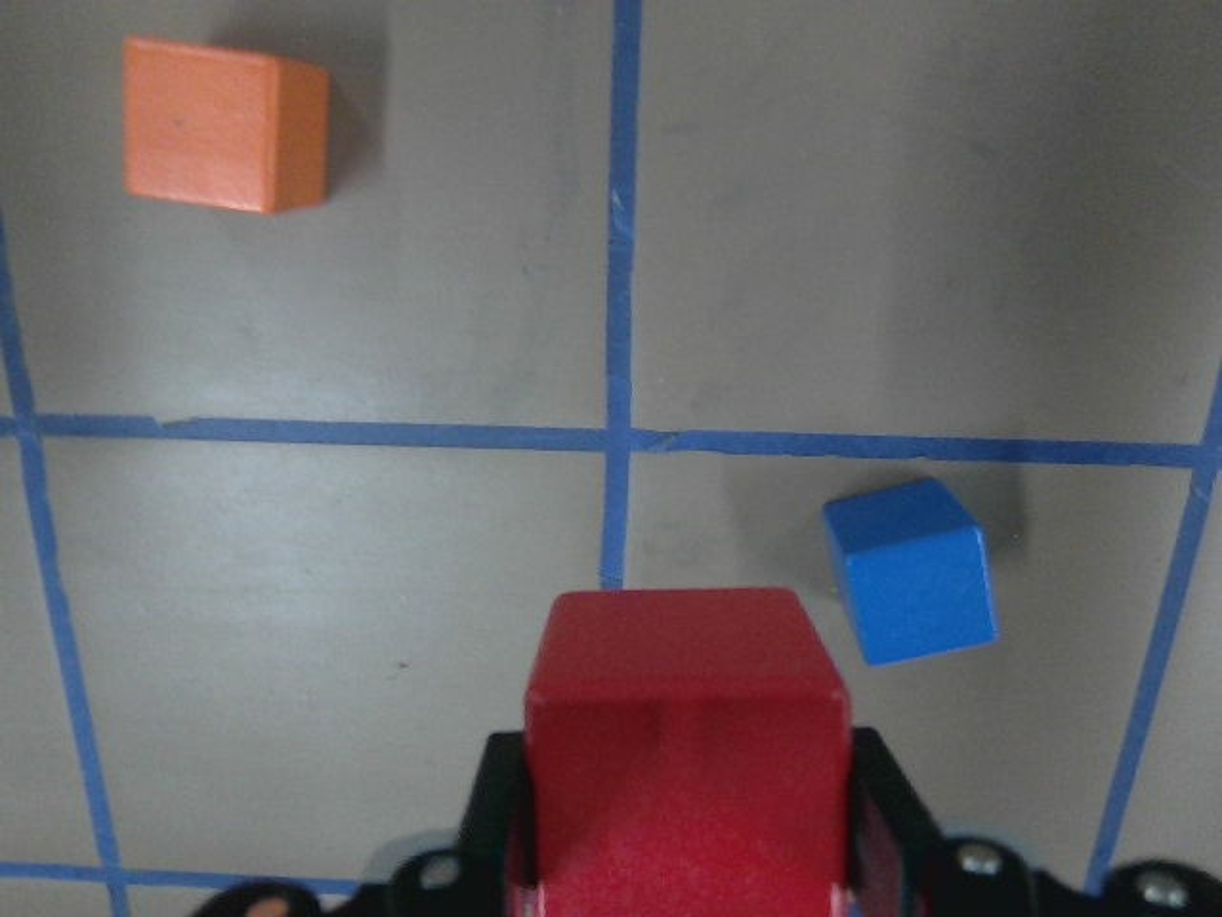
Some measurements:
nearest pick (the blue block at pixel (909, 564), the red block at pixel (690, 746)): The red block.
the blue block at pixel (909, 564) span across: 2.0 inches.
